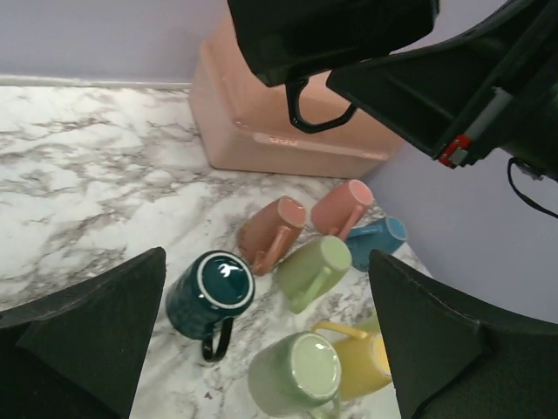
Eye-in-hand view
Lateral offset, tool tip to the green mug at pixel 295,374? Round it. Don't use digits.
Right by two centimetres
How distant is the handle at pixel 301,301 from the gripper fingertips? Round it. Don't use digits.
Thirty-six centimetres
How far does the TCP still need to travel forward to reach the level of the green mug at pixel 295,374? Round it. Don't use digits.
Two centimetres
